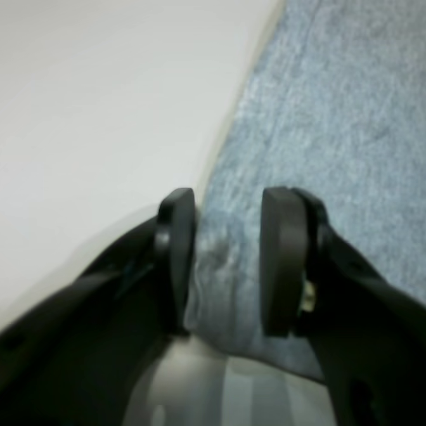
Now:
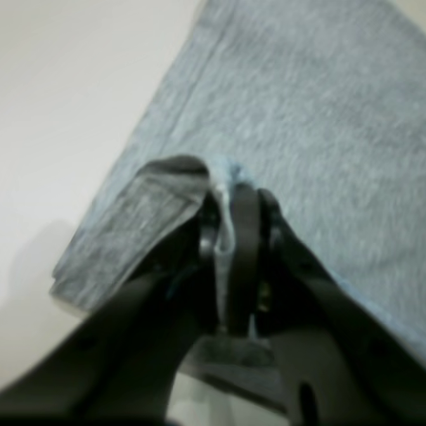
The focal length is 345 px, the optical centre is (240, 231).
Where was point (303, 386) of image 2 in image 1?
on the gripper
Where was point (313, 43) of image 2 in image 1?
out of view
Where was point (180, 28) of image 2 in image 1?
out of view
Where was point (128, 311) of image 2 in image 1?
on the gripper
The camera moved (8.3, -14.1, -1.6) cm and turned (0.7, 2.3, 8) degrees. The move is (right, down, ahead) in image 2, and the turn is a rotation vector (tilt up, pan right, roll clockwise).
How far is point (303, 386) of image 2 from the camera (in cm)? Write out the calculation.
In image 1: it moves with the camera, so can't triangulate
Depth by eye: about 8.0 cm
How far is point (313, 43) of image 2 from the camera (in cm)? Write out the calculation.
In image 1: out of view, so can't triangulate
Depth by eye: about 29.0 cm
